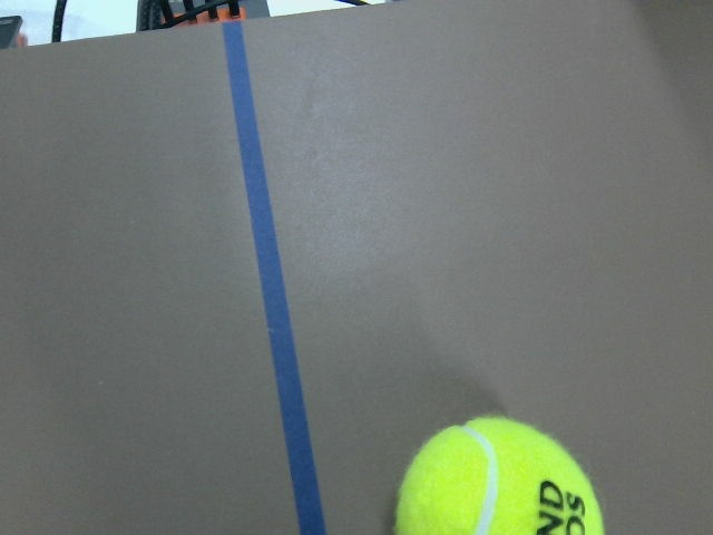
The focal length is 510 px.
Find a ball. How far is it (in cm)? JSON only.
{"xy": [500, 480], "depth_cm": 15.3}
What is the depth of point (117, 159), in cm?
23.5
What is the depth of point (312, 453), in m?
0.204
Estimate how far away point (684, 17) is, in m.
0.307
